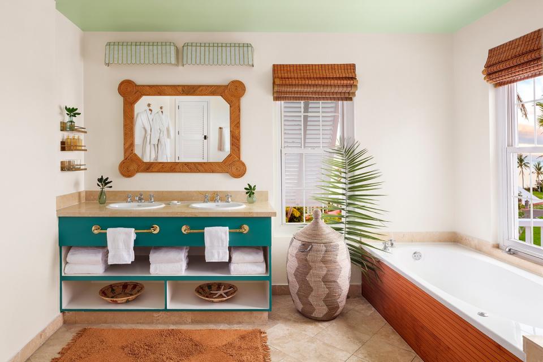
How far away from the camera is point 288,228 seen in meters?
3.45

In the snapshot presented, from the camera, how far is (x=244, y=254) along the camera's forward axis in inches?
109

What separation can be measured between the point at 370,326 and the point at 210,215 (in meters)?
1.50

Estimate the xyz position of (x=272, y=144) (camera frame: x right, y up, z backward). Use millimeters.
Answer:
(8, 345, -3326)

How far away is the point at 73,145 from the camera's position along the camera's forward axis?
9.48 ft

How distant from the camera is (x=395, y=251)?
3.10 metres

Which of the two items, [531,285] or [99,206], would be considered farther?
[99,206]

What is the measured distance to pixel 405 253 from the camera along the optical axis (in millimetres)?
3121

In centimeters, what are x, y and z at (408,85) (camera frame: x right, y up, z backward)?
(131, 92, -336)

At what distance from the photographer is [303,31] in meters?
3.30

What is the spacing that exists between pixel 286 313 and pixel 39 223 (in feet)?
6.45

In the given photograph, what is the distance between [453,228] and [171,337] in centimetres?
271

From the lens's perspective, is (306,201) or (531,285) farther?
(306,201)

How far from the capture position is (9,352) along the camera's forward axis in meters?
2.09

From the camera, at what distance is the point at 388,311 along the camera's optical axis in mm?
2742

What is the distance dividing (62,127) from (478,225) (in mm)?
3600

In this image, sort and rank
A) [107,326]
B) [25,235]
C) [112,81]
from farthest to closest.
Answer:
[112,81] → [107,326] → [25,235]

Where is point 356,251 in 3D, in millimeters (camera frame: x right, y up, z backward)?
(740, -621, -3074)

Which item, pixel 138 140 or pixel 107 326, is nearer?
pixel 107 326

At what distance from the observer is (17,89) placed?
2.17 metres

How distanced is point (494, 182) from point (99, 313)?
3370 millimetres

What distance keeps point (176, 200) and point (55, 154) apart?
105 cm

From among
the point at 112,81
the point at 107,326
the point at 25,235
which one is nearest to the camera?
the point at 25,235
